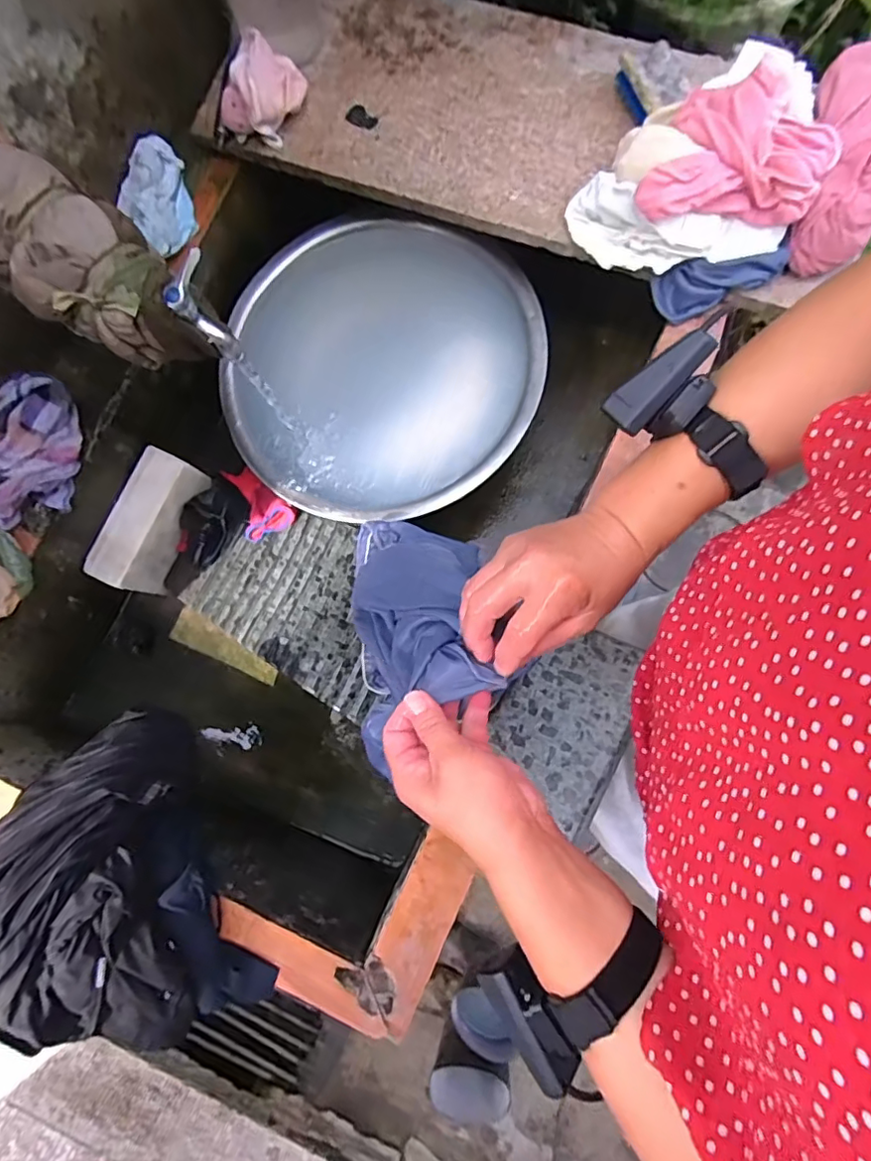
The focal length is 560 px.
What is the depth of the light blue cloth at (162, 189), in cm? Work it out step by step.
Endpoints: (159, 136), (160, 256)
Physical size ≈ 15.1 cm
Apparent size = √((160 − 159)² + (256 − 136)²) = 120 px
Distance from the camera = focal length × physical size ÷ apparent size = 560 × 15.1 ÷ 120 = 70.5 cm
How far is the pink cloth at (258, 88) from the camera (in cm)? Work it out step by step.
Endpoints: (260, 33), (221, 130)
Physical size ≈ 12.9 cm
Apparent size = √((260 − 221)² + (130 − 33)²) = 105 px
Distance from the camera = focal length × physical size ÷ apparent size = 560 × 12.9 ÷ 105 = 68.8 cm
